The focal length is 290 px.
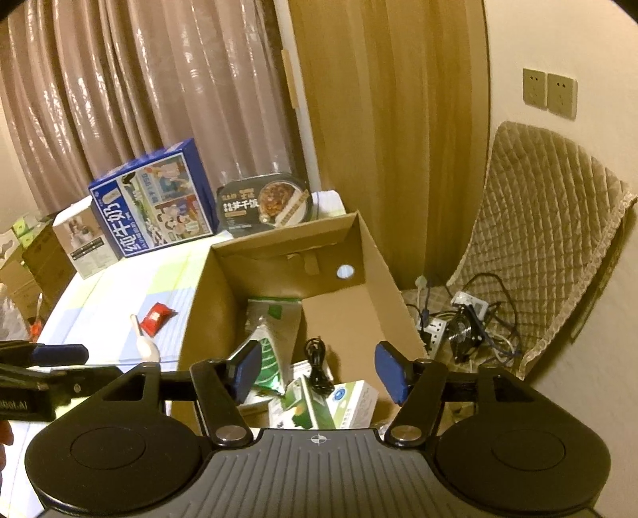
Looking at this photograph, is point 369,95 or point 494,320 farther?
point 494,320

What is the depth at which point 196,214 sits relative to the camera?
0.628 metres

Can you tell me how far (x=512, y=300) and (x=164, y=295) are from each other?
0.782 meters

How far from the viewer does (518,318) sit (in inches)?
23.23

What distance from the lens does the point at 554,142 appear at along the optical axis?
1.325ft

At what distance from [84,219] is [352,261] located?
2.137 ft

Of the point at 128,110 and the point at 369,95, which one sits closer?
the point at 369,95

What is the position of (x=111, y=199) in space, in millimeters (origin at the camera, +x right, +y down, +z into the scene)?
(-480, -178, 566)

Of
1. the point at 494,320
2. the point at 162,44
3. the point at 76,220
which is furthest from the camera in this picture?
the point at 162,44

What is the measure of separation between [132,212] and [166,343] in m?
0.355

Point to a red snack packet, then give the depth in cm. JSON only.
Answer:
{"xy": [158, 316], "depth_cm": 46.4}

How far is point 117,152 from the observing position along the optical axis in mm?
1276

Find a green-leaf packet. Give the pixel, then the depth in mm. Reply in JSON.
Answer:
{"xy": [271, 358], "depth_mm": 323}

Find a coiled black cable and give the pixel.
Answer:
(316, 366)

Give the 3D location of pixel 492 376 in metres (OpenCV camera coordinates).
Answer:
(0.053, 0.031, 0.076)

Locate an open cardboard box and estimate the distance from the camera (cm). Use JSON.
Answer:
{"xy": [375, 255], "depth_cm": 34.2}

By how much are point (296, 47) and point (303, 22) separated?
66mm

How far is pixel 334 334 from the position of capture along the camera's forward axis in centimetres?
40.6

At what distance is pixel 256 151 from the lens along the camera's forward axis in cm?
140.6

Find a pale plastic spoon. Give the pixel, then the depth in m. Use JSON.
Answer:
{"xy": [146, 342], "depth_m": 0.429}

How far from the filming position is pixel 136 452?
0.144 feet

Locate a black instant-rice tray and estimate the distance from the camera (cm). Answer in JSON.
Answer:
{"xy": [264, 205], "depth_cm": 58.9}

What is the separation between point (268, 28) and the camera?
1.015 m
